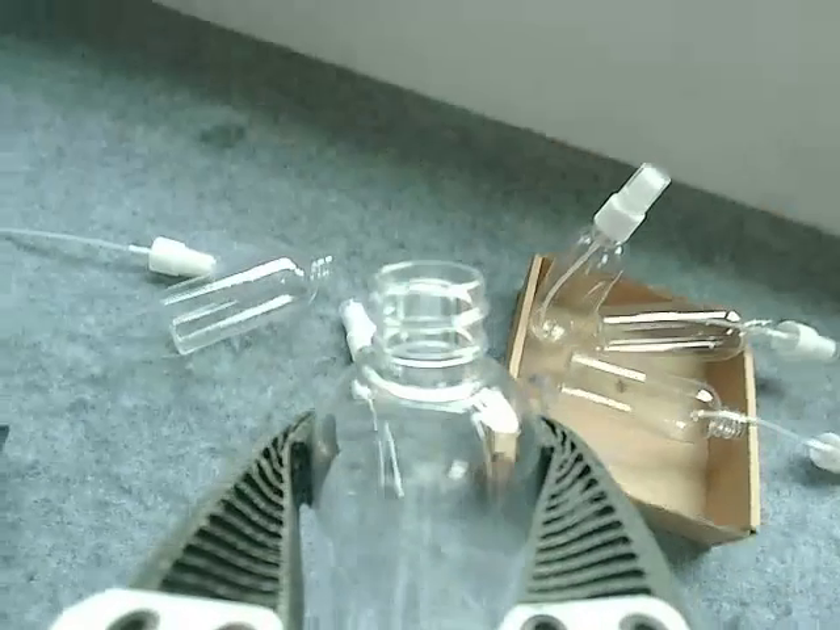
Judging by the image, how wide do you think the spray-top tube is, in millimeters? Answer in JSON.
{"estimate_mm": 18}
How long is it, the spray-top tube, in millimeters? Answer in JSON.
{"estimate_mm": 45}
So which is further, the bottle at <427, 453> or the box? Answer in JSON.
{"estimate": "box"}
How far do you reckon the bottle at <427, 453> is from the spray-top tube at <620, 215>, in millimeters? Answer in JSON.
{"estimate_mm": 251}
